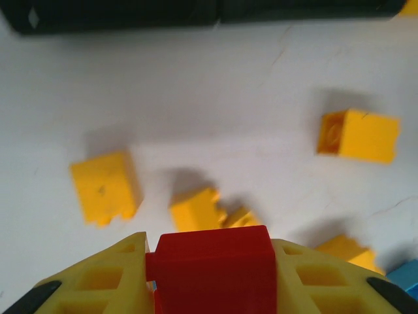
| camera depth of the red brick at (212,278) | 8 cm. |
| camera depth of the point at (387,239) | 21 cm. |
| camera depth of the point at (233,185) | 20 cm. |
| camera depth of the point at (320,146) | 20 cm. |
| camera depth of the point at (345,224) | 21 cm. |
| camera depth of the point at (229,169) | 19 cm. |
